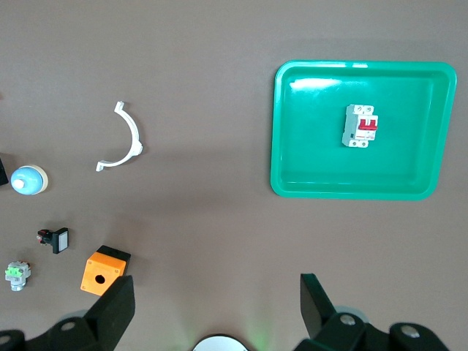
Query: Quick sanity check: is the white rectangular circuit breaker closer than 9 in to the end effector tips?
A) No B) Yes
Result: A
